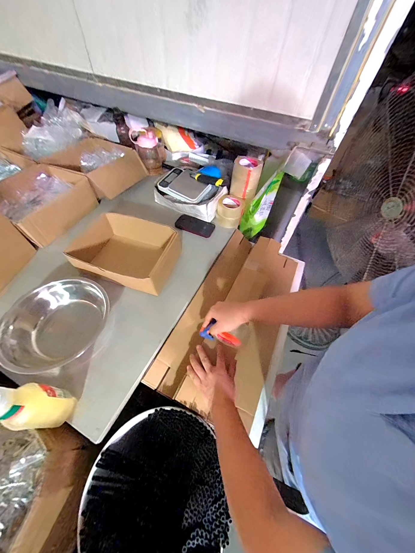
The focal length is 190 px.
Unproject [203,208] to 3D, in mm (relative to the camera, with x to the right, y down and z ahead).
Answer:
(-16, -270, 765)

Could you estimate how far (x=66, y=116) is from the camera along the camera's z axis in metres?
1.090

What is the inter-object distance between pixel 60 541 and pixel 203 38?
1.716m

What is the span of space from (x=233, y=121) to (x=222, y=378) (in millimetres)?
842

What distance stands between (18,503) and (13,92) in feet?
5.444

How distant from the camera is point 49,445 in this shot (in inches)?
15.04

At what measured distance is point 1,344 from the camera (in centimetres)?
42.9

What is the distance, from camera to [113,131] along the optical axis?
107.8 cm

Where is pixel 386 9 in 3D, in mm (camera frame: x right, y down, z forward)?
(381, -571, 412)

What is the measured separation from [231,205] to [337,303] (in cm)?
61.9

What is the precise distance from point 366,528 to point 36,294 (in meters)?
0.711

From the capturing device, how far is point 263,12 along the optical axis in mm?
441

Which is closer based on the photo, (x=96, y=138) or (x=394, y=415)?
(x=394, y=415)

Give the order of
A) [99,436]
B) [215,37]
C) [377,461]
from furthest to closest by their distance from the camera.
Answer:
[215,37]
[99,436]
[377,461]

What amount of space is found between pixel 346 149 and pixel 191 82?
0.792 meters

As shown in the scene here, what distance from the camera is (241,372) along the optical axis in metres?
0.587

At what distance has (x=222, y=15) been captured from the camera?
58.6 centimetres

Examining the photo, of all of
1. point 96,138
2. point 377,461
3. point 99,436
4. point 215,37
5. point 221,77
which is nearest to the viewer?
point 377,461

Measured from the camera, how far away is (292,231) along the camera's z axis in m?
0.921

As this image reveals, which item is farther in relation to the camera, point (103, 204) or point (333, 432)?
point (103, 204)

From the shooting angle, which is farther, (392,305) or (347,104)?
(347,104)

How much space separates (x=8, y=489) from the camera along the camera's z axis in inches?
14.48

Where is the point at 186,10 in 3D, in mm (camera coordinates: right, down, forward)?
(-69, -899, 653)
